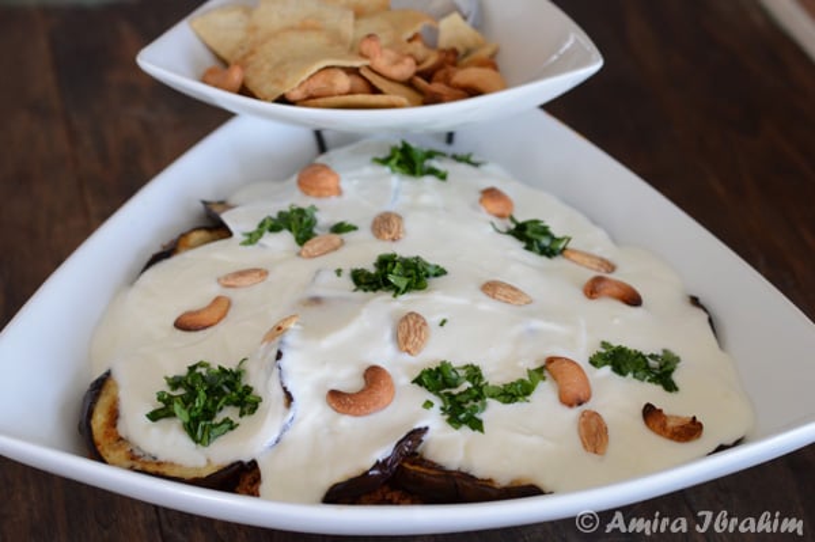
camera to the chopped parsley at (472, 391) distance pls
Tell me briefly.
Its depth is about 0.534 m.
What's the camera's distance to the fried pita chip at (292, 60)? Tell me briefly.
Close to 0.658 m.
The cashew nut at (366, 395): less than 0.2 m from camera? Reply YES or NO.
NO
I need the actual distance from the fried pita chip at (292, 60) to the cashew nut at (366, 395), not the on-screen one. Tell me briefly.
I get 0.196 m.
